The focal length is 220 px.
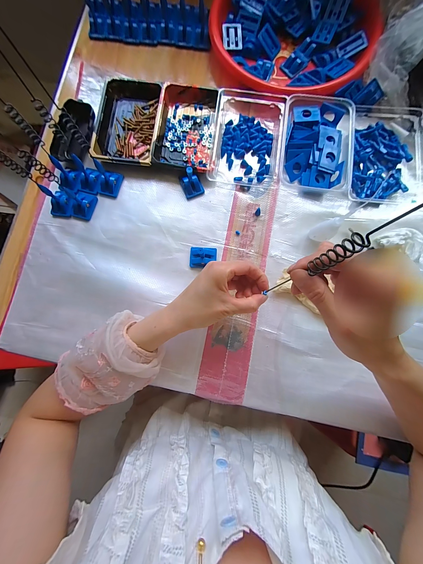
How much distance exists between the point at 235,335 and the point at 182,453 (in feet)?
0.574

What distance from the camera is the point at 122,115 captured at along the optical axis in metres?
0.409

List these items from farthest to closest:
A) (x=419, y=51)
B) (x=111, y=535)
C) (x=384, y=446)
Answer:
(x=384, y=446) > (x=419, y=51) > (x=111, y=535)

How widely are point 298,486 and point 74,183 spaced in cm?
56.0

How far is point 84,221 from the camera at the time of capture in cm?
38.4

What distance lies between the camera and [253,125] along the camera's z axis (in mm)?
399

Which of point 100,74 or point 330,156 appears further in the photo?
point 100,74

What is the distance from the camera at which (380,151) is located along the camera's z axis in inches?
14.88

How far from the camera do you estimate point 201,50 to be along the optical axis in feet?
1.414

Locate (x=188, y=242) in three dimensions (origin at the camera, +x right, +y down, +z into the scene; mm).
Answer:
(-40, -68, 375)

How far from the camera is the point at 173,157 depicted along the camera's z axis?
39.4cm

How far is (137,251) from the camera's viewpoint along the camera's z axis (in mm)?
373

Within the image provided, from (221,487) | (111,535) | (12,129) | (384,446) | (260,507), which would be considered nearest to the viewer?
(111,535)

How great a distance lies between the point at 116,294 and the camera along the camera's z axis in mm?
357

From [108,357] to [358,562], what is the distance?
0.310 meters

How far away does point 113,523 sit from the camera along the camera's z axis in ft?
0.678

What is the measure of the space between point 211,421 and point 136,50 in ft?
2.429

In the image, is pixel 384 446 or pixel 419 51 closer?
pixel 419 51

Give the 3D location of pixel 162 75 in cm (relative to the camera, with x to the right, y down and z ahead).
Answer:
(-9.6, -40.9, 43.2)

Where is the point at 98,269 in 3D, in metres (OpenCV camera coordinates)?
(-0.189, -0.021, 0.364)

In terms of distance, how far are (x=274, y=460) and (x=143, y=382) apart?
21.1cm

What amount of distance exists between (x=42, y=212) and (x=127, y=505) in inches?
17.35

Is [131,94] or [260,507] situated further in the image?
[131,94]
